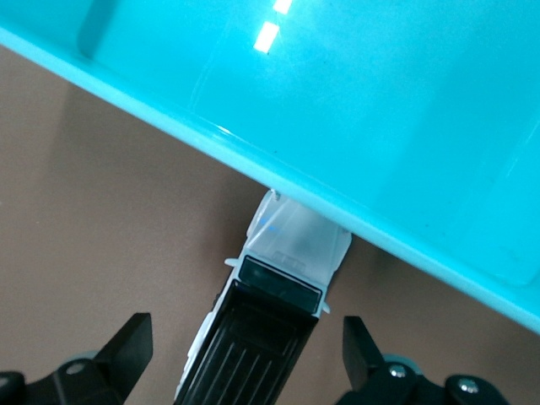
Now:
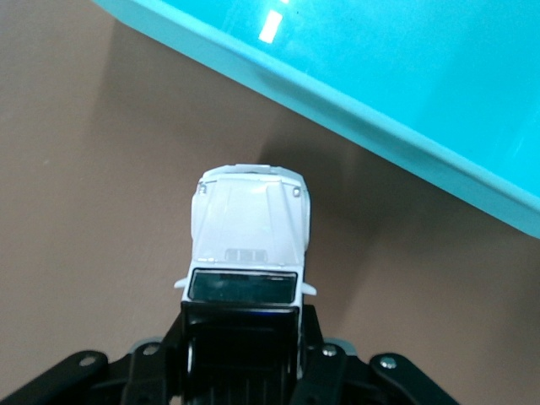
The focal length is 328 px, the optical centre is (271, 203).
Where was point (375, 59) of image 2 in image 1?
[349, 104]
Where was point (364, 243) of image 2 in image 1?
[336, 295]
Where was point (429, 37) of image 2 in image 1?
[405, 83]
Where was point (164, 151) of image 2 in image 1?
[127, 194]
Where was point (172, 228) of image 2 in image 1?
[134, 275]
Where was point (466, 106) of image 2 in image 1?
[443, 155]
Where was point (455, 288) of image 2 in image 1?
[430, 343]
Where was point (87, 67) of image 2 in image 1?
[46, 105]
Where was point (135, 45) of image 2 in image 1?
hidden
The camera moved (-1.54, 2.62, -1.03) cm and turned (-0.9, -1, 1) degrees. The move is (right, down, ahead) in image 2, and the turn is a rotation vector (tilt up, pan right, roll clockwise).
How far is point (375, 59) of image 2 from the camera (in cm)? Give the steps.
Match in image 1: (349, 104)
Lens distortion: small
With the camera's turn undone = (349, 104) rotated by (0.9, 1, -1) degrees = (354, 97)
Shift in y = 97 - 59 = 38 px
Pixels from centre = 97 - 203 = -106 px
Depth = (focal length * move down - pixels from centre * move ahead) / shift = (328 * 2.62 - (-106) * (-1.03)) / 38 = (859.36 - 109.18) / 38 = 750.18 / 38 = 19.7 cm
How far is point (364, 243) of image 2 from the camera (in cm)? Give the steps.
Match in image 1: (336, 295)
Lens distortion: small
With the camera's turn undone = (336, 295) rotated by (0.9, 1, -1) degrees = (343, 289)
Shift in y = 289 - 243 = 46 px
Pixels from centre = 289 - 203 = 86 px
Depth = (focal length * move down - pixels from centre * move ahead) / shift = (328 * 2.62 - 86 * (-1.03)) / 46 = (859.36 - (-88.58)) / 46 = 947.94 / 46 = 20.6 cm
